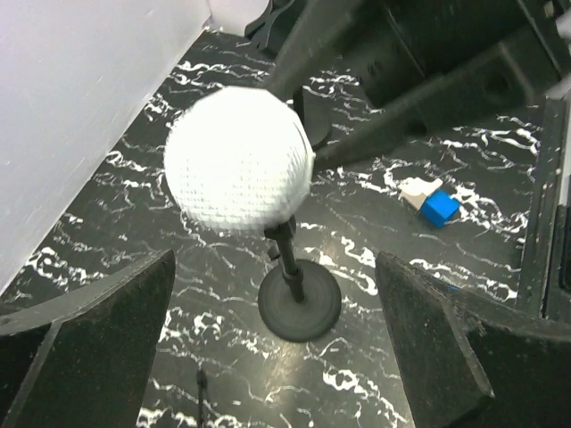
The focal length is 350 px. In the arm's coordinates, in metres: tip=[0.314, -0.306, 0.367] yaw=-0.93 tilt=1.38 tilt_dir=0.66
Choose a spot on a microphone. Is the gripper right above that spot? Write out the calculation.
Microphone: pixel (238, 153)
Going straight down, the gripper lands at: (274, 259)
Offset right in the image ≈ -0.004 m
Offset up in the image ≈ 0.007 m
Image right, in the arm's axes = (cos(yaw), sin(yaw)) = (cos(-0.93), sin(-0.93)) = (0.598, -0.802)
Image up, in the arm's axes = (-sin(yaw), cos(yaw)) = (0.802, 0.598)
Move = offset right × image right + offset up × image up = -0.004 × (0.598, -0.802) + 0.007 × (0.802, 0.598) = (0.003, 0.007) m
Goal = tip + move = (0.314, -0.306) + (0.003, 0.007) = (0.317, -0.299) m
Length of the move = √(0.003² + 0.007²) = 0.008 m
Lined up (within 0.02 m)? 0.008 < 0.02, so yes
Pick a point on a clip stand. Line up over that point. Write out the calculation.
Clip stand: pixel (300, 293)
Going straight down, the gripper lands at: (274, 259)
Offset right in the image ≈ 0.000 m
Offset up in the image ≈ 0.076 m (as if seen from straight overhead; perspective puts the point's pixel below the landing spot)
Image right, in the arm's axes = (cos(yaw), sin(yaw)) = (cos(-0.93), sin(-0.93)) = (0.598, -0.802)
Image up, in the arm's axes = (-sin(yaw), cos(yaw)) = (0.802, 0.598)
Move = offset right × image right + offset up × image up = 0.000 × (0.598, -0.802) + 0.076 × (0.802, 0.598) = (0.061, 0.045) m
Goal = tip + move = (0.314, -0.306) + (0.061, 0.045) = (0.375, -0.261) m
Length of the move = √(0.061² + 0.045²) = 0.076 m
Lined up to begin with (within 0.02 m)? 0.076 ≥ 0.02, so no
